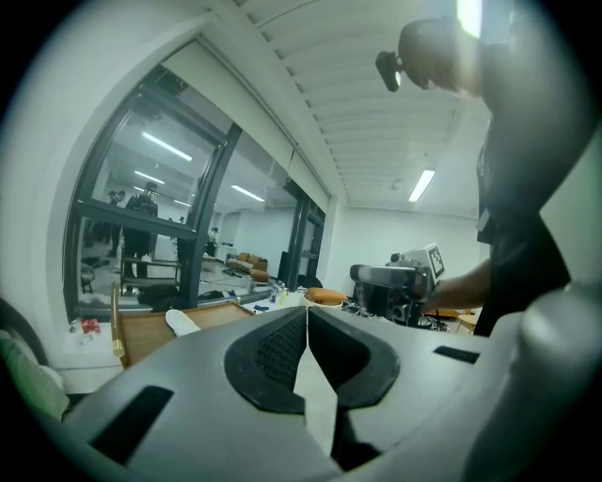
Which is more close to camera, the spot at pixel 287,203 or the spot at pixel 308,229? The spot at pixel 287,203
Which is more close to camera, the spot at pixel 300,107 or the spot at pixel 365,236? The spot at pixel 300,107
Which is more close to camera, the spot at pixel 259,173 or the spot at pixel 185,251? The spot at pixel 185,251
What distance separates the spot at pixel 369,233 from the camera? About 3.66 m
